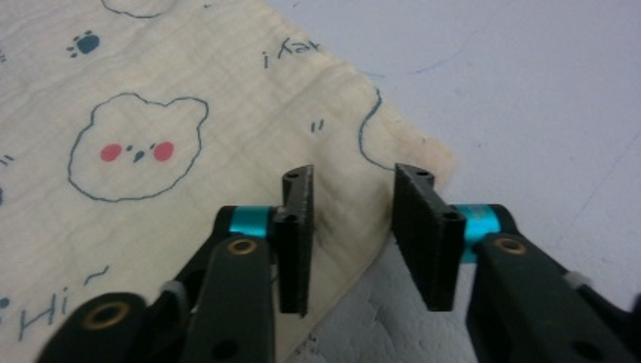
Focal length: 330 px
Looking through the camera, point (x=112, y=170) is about 0.126m away.
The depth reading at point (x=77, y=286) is 0.108m.
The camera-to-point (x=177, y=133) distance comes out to 0.132m.
